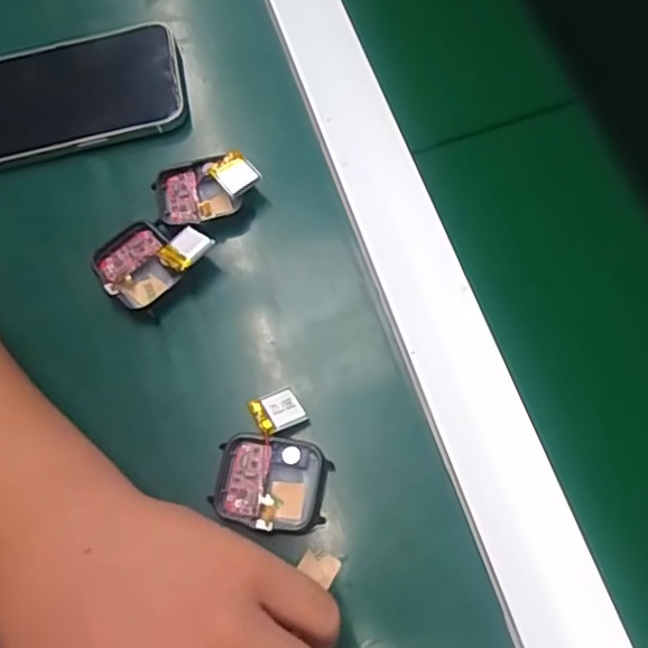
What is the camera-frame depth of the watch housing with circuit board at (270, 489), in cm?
26.6
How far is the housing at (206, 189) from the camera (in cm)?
31.6
